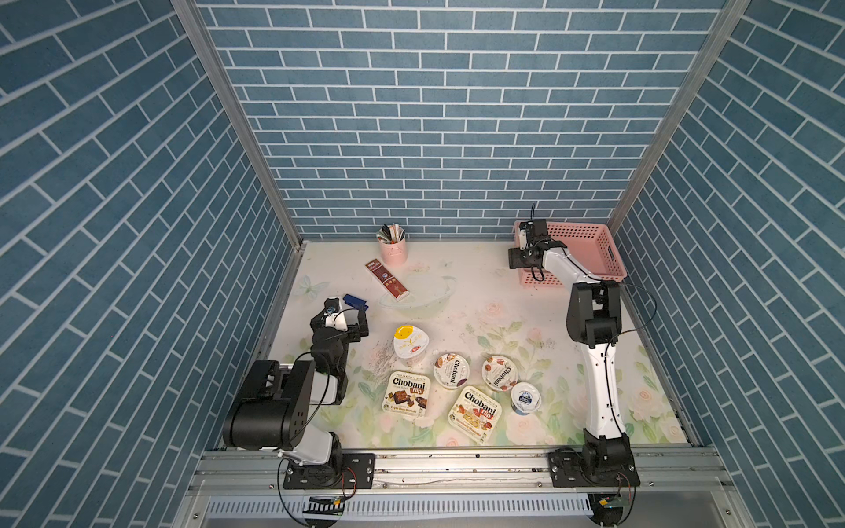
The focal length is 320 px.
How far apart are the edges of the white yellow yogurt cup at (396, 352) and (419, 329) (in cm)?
8.5
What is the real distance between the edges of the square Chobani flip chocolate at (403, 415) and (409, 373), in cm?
10.2
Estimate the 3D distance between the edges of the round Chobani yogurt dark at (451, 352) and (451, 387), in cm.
9.1
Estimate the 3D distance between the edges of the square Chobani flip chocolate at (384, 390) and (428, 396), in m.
0.115
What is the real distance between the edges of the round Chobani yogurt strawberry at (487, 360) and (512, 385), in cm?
8.8
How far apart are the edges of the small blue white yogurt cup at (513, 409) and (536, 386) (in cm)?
8.1
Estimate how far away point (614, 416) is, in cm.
66.2
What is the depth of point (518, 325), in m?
1.004
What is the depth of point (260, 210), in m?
1.032
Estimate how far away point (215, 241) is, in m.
0.816
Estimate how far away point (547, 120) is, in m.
0.918
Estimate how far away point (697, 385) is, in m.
0.835
